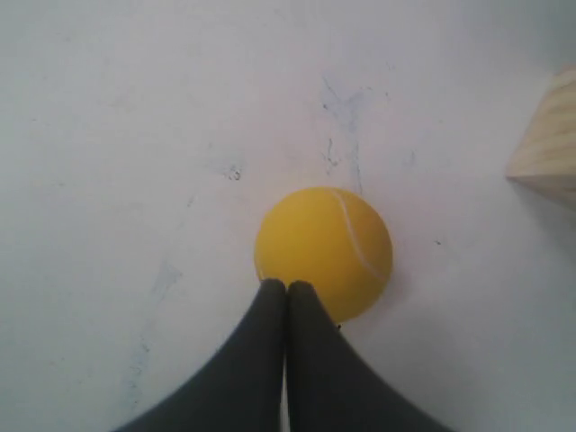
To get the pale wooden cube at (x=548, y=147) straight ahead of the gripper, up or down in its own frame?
Up

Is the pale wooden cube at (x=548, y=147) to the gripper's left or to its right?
Right

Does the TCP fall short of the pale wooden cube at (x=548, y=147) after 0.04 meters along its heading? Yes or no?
Yes

